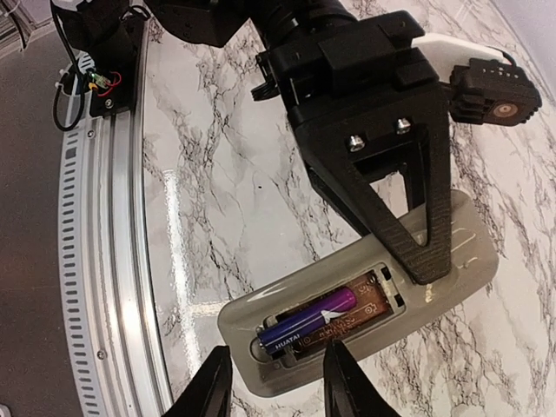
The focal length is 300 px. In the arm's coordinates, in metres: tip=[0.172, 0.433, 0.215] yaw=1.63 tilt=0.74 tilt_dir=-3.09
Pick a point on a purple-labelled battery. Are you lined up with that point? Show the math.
Purple-labelled battery: at (274, 338)
Spot straight below the gripper: (276, 346)
Offset right in the picture ≈ -0.001 m
Offset up in the picture ≈ 0.004 m
Picture right, in the arm's axes = (cos(yaw), sin(yaw)) = (cos(1.63), sin(1.63)) = (-0.059, 0.998)
Picture up, in the arm's axes = (-sin(yaw), cos(yaw)) = (-0.998, -0.059)
Move = offset right * picture right + offset up * picture up = -0.001 * (-0.059, 0.998) + 0.004 * (-0.998, -0.059) = (-0.004, -0.001) m
Goal = tip + move = (0.172, 0.433) + (-0.004, -0.001) = (0.168, 0.432) m
Distance to move = sqrt((-0.004)^2 + (-0.001)^2) = 0.004 m
Lined up (within 0.02 m)? 0.004 < 0.02, so yes
